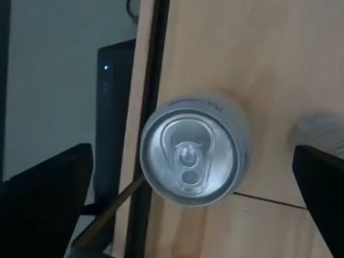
[request] Looking down the gripper's axis, how far ahead of the tips is the silver-topped can at (194, 153) in centimeters? Roughly is fine. Leave out the unit.
[reply] 5
[request] Is the silver-topped can at (194, 153) on the gripper's line, within 1.1 cm?
[reply] No
